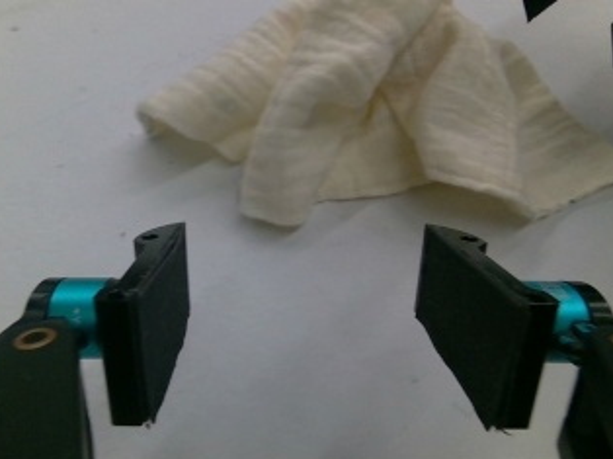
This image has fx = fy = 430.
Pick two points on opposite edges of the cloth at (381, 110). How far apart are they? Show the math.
Real span: about 23.1 cm
Edge pixels: (139, 119), (561, 105)
Apparent span = sqrt((561 - 139)^2 + (119 - 105)^2) = 422 px
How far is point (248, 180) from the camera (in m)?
0.186
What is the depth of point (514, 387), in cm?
7.1
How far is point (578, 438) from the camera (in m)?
0.067
